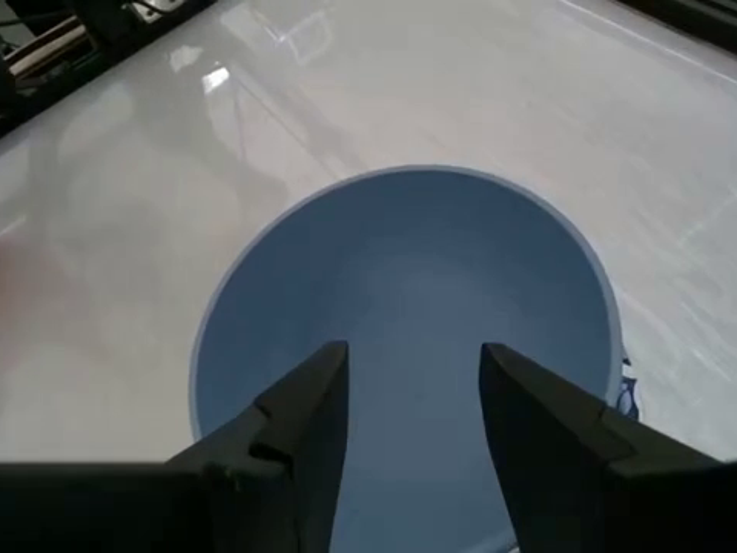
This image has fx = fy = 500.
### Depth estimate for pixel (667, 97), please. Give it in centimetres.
38.8cm.

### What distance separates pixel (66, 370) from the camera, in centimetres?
40.2cm.

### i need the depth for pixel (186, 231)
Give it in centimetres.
45.8cm.

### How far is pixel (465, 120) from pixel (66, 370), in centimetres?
39.7cm.

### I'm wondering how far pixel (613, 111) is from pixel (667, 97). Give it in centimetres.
4.0cm.

